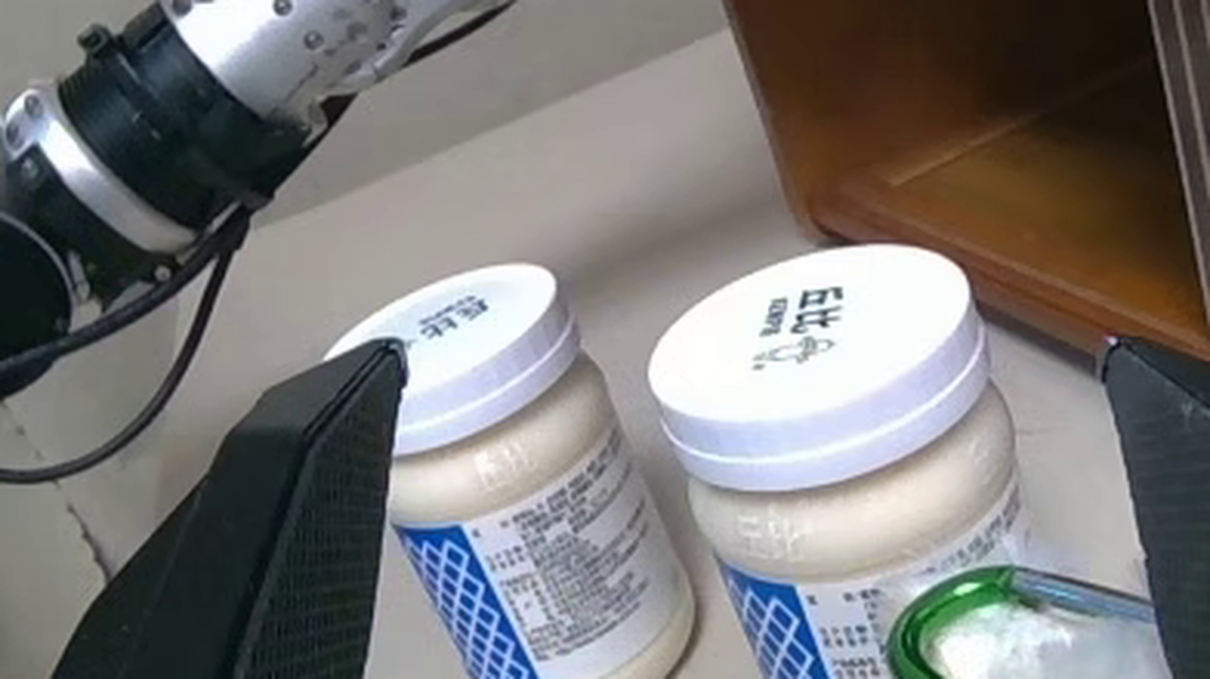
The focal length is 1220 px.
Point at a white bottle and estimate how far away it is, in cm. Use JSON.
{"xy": [838, 421], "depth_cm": 18.5}
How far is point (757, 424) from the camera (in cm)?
18.9
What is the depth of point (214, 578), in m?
0.075
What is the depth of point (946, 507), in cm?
19.3
